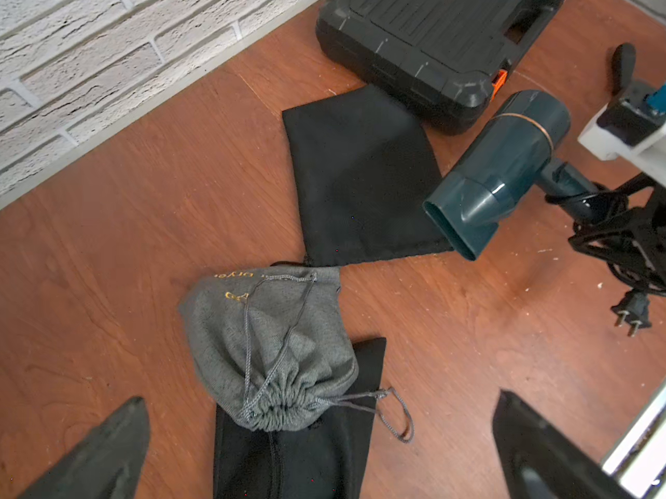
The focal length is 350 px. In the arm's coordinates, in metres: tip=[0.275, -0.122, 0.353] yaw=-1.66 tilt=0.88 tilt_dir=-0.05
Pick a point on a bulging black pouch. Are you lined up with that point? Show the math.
Bulging black pouch: pixel (292, 462)
Spot straight below the gripper: (336, 381)
Error right in the picture ≈ -0.041 m
Error up in the picture ≈ -0.064 m
Picture right, in the arm's axes = (cos(yaw), sin(yaw)) = (cos(-1.66), sin(-1.66)) = (-0.089, -0.996)
Picture up, in the arm's axes = (-sin(yaw), cos(yaw)) = (0.996, -0.089)
Move = error right × picture right + error up × picture up = -0.041 × (-0.089, -0.996) + (-0.064) × (0.996, -0.089) = (-0.060, 0.047) m
Goal = tip + move = (0.275, -0.122) + (-0.060, 0.047) = (0.215, -0.075) m
Distance to move = √((-0.060)² + 0.047²) = 0.076 m
Lined up (within 0.02 m)? 0.076 ≥ 0.02, so no
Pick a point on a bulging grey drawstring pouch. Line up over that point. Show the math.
Bulging grey drawstring pouch: pixel (265, 344)
Spot straight below the gripper: (336, 381)
Error right in the picture ≈ -0.056 m
Error up in the picture ≈ 0.026 m
Picture right, in the arm's axes = (cos(yaw), sin(yaw)) = (cos(-1.66), sin(-1.66)) = (-0.089, -0.996)
Picture up, in the arm's axes = (-sin(yaw), cos(yaw)) = (0.996, -0.089)
Move = error right × picture right + error up × picture up = -0.056 × (-0.089, -0.996) + 0.026 × (0.996, -0.089) = (0.031, 0.053) m
Goal = tip + move = (0.275, -0.122) + (0.031, 0.053) = (0.306, -0.069) m
Distance to move = √(0.031² + 0.053²) = 0.061 m
Lined up before moving (within 0.02 m)? 0.061 ≥ 0.02, so no
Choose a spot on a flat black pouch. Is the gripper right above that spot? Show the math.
Flat black pouch: pixel (357, 177)
Spot straight below the gripper: (336, 381)
Error right in the picture ≈ 0.032 m
Error up in the picture ≈ 0.242 m
Picture right, in the arm's axes = (cos(yaw), sin(yaw)) = (cos(-1.66), sin(-1.66)) = (-0.089, -0.996)
Picture up, in the arm's axes = (-sin(yaw), cos(yaw)) = (0.996, -0.089)
Move = error right × picture right + error up × picture up = 0.032 × (-0.089, -0.996) + 0.242 × (0.996, -0.089) = (0.238, -0.053) m
Goal = tip + move = (0.275, -0.122) + (0.238, -0.053) = (0.513, -0.175) m
Distance to move = √(0.238² + (-0.053)²) = 0.244 m
Lined up (within 0.02 m)? 0.244 ≥ 0.02, so no
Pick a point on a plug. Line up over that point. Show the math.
Plug: pixel (632, 312)
Spot straight below the gripper: (336, 381)
Error right in the picture ≈ 0.277 m
Error up in the picture ≈ 0.054 m
Picture right, in the arm's axes = (cos(yaw), sin(yaw)) = (cos(-1.66), sin(-1.66)) = (-0.089, -0.996)
Picture up, in the arm's axes = (-sin(yaw), cos(yaw)) = (0.996, -0.089)
Move = error right × picture right + error up × picture up = 0.277 × (-0.089, -0.996) + 0.054 × (0.996, -0.089) = (0.029, -0.281) m
Goal = tip + move = (0.275, -0.122) + (0.029, -0.281) = (0.304, -0.403) m
Distance to move = √(0.029² + (-0.281)²) = 0.282 m
Lined up before moving (within 0.02 m)? 0.282 ≥ 0.02, so no
